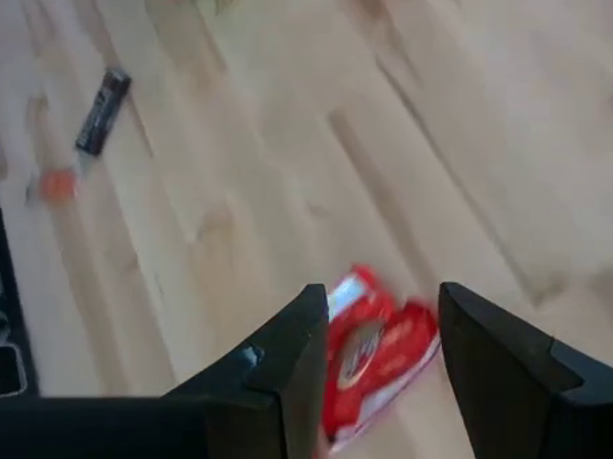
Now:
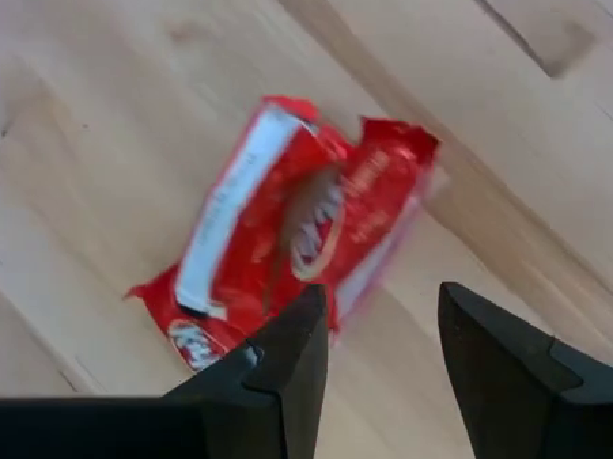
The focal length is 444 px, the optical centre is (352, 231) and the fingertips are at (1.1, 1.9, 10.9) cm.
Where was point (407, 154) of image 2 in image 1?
[425, 327]
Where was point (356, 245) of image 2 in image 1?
[380, 375]
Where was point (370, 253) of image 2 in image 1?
[388, 383]
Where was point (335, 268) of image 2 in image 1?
[363, 386]
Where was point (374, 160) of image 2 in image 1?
[404, 325]
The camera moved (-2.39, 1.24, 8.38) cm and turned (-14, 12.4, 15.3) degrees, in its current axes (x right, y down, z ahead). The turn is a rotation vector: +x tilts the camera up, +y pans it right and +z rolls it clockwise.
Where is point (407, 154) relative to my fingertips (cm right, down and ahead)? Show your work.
Match in image 1: (425, 327)
Lens distortion: small
Without the rotation = (425, 327) rotated by (14, -12.4, -15.3) degrees = (336, 208)
Shift in x = 336 - 407 = -71 px
Pixels from centre = 336 - 352 = -16 px
Depth = (focal length * move right - pixels from centre * move ahead) / shift = (444 * (-2.39) - (-16) * 8.38) / (-71) = (-1061.16 - (-134.08)) / (-71) = -927.08 / (-71) = 13.1 cm
Right of the camera = (x - centre x) * depth / focal length = (407 - 352) * 13.1 / 444 = 1.6 cm
Down from the camera = (y - centre y) * depth / focal length = (154 - 231) * 13.1 / 444 = -2.3 cm
Offset = (right, down, depth) - fingertips = (1.6, -2.3, 13.1) - (1.1, 1.9, 10.9) = (0.5, -4.2, 2.2) cm
Would closing now pinch that exact spot? no
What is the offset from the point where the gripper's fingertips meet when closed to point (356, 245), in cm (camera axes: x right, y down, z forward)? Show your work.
Match in image 1: (380, 375)
Lens distortion: small
Without the rotation = (380, 375) rotated by (14, -12.4, -15.3) degrees = (306, 264)
Shift in x = 306 - 356 = -50 px
Pixels from centre = 306 - 352 = -46 px
Depth = (focal length * move right - pixels from centre * move ahead) / shift = (444 * (-2.39) - (-46) * 8.38) / (-50) = (-1061.16 - (-385.48)) / (-50) = -675.68 / (-50) = 13.5 cm
Right of the camera = (x - centre x) * depth / focal length = (356 - 352) * 13.5 / 444 = 0.1 cm
Down from the camera = (y - centre y) * depth / focal length = (245 - 231) * 13.5 / 444 = 0.4 cm
Offset = (right, down, depth) - fingertips = (0.1, 0.4, 13.5) - (1.1, 1.9, 10.9) = (-1.0, -1.5, 2.6) cm
Would closing now pinch that exact spot? no
